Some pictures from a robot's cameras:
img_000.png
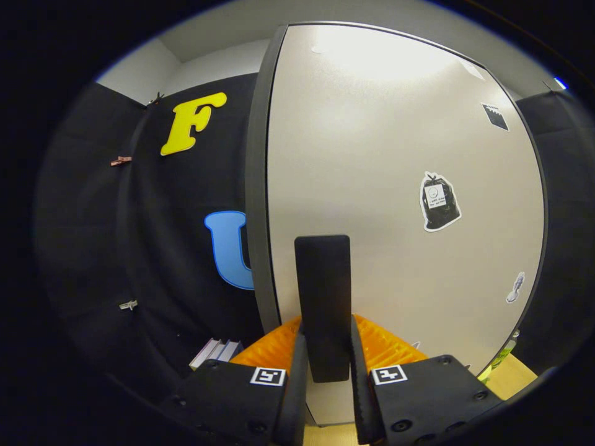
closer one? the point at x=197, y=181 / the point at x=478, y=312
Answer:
The point at x=478, y=312 is nearer the lens.
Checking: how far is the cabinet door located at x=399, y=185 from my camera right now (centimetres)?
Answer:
About 13.6 cm.
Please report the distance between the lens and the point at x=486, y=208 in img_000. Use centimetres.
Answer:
The camera is 12.9 cm from the point at x=486, y=208 in img_000.
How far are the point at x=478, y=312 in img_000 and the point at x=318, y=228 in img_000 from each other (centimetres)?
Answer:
About 20.7 cm apart.
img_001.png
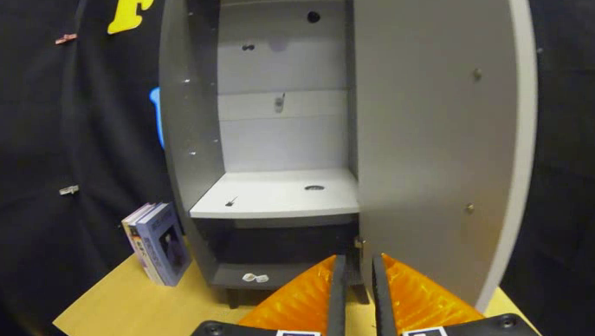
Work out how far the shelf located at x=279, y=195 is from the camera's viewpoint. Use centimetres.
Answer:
Approximately 58.0 cm.
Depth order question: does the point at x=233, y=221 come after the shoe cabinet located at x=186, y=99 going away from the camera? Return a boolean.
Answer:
true
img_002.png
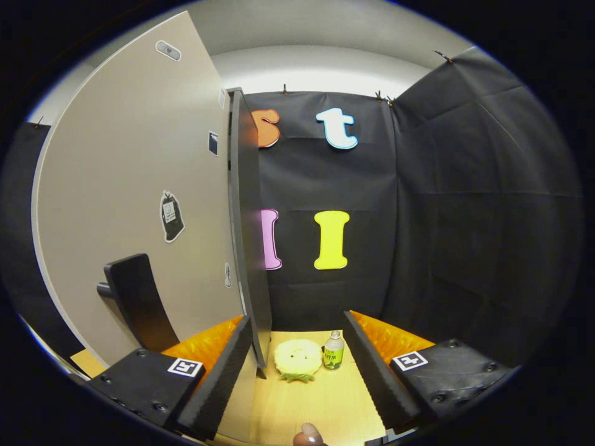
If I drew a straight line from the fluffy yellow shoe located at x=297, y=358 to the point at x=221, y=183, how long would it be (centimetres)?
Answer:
It's about 62.2 cm.
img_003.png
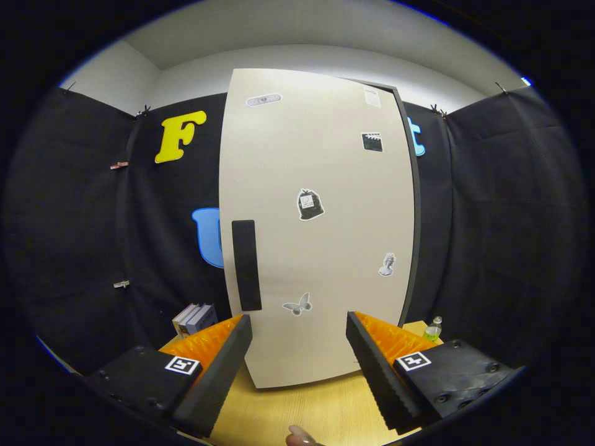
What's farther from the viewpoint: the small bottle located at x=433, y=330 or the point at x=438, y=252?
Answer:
The point at x=438, y=252 lies farther out.
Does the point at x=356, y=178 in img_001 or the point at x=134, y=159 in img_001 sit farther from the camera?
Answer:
Farther: the point at x=134, y=159 in img_001
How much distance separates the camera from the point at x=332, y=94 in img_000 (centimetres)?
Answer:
Around 13.8 cm.
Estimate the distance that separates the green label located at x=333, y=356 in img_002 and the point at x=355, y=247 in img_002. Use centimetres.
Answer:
I'd say 57.3 cm.
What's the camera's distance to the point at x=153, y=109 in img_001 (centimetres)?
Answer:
86.3 cm or so.
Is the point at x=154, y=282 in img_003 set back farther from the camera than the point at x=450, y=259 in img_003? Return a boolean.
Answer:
false
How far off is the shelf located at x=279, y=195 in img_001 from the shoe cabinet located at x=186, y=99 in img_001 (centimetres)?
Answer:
I'd say 28.8 cm.
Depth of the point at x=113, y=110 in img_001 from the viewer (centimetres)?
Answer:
It's about 85.2 cm away.
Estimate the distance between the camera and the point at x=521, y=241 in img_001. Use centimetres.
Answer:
80.5 cm or so.
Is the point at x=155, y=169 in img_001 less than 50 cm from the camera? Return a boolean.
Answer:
false
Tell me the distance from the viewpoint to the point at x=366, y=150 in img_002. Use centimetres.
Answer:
91.2 cm from the camera.
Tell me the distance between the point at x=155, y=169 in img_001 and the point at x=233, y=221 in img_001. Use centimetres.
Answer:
Roughly 37.1 cm.
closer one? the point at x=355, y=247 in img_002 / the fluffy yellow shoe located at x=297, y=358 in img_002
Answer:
the fluffy yellow shoe located at x=297, y=358 in img_002
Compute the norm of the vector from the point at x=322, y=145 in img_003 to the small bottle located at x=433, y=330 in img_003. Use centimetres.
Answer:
Roughly 70.4 cm in a straight line.
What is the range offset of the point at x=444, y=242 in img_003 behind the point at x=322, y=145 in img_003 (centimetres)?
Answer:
Just about 60.8 cm.
